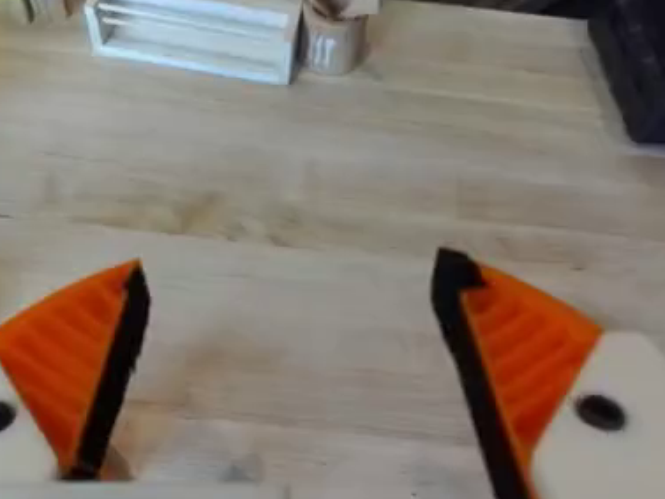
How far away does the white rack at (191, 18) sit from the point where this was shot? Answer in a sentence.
Along the camera's viewing axis, the white rack at (191, 18) is 57.7 centimetres out.
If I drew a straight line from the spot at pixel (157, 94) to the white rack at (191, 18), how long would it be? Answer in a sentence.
A string stretched from the spot at pixel (157, 94) to the white rack at (191, 18) would measure 7.6 centimetres.
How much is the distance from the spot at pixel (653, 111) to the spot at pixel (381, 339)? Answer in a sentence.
The segment joining the spot at pixel (653, 111) and the spot at pixel (381, 339) has a length of 32.2 centimetres.
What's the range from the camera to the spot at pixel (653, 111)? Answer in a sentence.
From the look of it, the spot at pixel (653, 111) is 58.3 centimetres from the camera.
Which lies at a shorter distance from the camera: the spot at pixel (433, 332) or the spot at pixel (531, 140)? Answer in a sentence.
The nearer to the camera, of the spot at pixel (433, 332) and the spot at pixel (531, 140), is the spot at pixel (433, 332).
